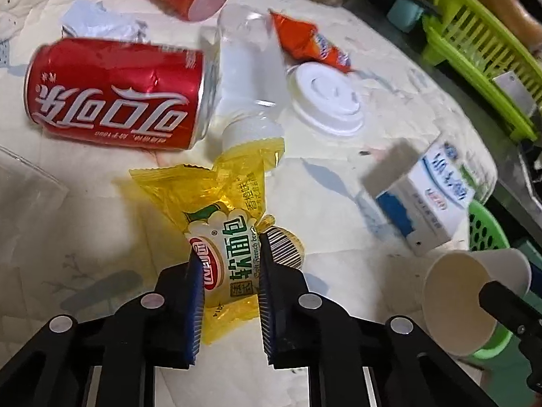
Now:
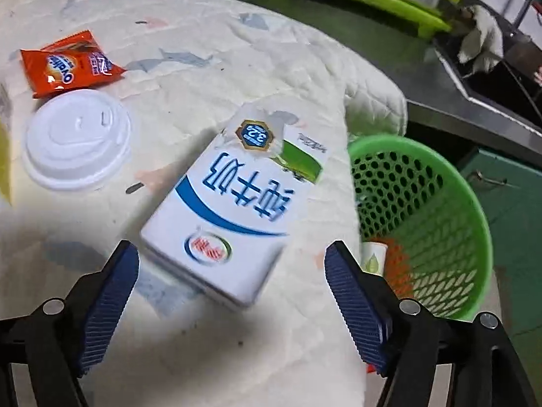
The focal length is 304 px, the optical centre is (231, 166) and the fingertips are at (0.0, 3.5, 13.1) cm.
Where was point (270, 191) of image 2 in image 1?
[457, 185]
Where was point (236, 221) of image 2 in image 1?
[446, 192]
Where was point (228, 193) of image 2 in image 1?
[441, 176]
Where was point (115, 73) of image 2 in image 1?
[347, 70]
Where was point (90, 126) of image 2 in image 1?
[344, 97]
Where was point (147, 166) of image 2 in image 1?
[370, 144]
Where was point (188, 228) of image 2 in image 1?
[428, 185]
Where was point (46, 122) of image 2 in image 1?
[309, 75]
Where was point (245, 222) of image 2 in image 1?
[450, 194]
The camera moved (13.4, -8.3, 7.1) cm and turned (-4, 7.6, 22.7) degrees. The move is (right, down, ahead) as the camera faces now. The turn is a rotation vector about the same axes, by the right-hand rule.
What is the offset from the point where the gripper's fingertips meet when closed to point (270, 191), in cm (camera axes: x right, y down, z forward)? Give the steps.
In image 1: (457, 185)
Lens distortion: too large to triangulate
Depth ≈ 15.8 cm
Right of the camera = (x - centre x) × depth / focal length = (270 - 231) × 15.8 / 304 = 2.0 cm
Down from the camera = (y - centre y) × depth / focal length = (191 - 166) × 15.8 / 304 = 1.3 cm
Offset = (right, down, depth) - fingertips = (2.0, 1.3, 15.8) - (0.0, 3.5, 13.1) = (2.0, -2.2, 2.7) cm
Between the fingers? no
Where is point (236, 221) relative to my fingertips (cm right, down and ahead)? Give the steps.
In image 1: (446, 192)
Lens distortion: too large to triangulate
Depth ≈ 14.6 cm
Right of the camera = (x - centre x) × depth / focal length = (236 - 231) × 14.6 / 304 = 0.2 cm
Down from the camera = (y - centre y) × depth / focal length = (221 - 166) × 14.6 / 304 = 2.6 cm
Offset = (right, down, depth) - fingertips = (0.2, 2.6, 14.6) - (0.0, 3.5, 13.1) = (0.2, -0.9, 1.5) cm
Between the fingers? no
